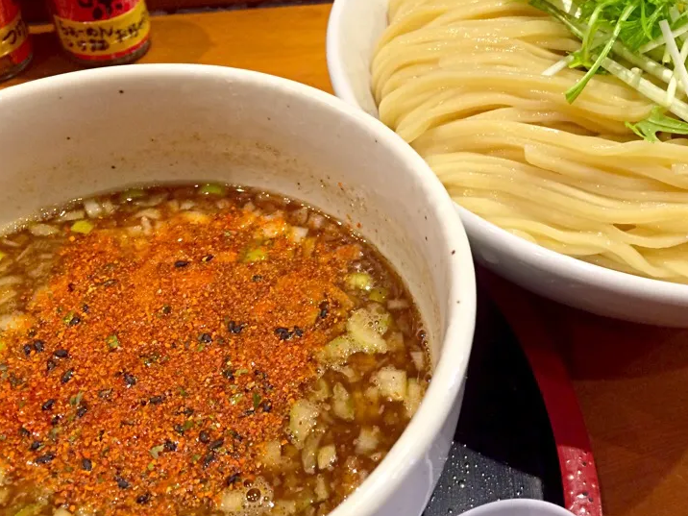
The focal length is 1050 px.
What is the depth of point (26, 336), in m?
0.311
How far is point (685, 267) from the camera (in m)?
0.335
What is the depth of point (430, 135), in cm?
37.4
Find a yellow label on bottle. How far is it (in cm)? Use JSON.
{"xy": [105, 35], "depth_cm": 44.3}
